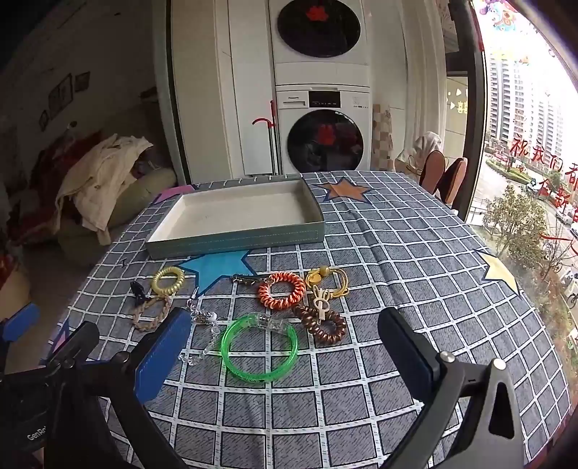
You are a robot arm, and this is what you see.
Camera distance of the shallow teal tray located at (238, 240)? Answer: 0.327 m
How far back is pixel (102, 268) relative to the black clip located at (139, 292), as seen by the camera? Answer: 0.076 m
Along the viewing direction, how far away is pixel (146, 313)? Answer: 0.242 m
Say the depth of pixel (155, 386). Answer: 0.063 m
